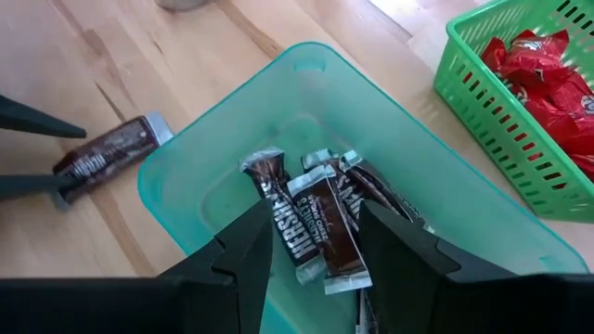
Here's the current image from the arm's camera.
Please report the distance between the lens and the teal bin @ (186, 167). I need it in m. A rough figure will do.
0.17 m
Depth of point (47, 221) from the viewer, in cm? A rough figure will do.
20 cm
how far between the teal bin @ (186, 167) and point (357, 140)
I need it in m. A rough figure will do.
0.11 m
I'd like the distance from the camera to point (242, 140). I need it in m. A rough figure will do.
0.21 m
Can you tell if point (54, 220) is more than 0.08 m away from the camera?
Yes
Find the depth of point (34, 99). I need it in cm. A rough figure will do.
23 cm
